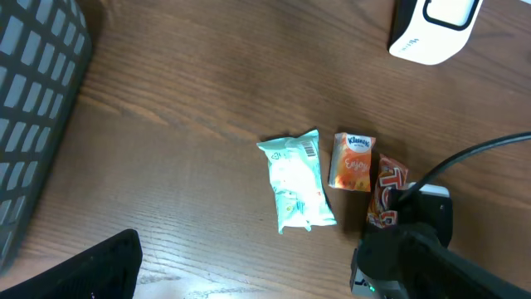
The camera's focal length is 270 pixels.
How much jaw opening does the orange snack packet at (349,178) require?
approx. 49 mm

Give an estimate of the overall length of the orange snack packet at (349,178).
approx. 71 mm

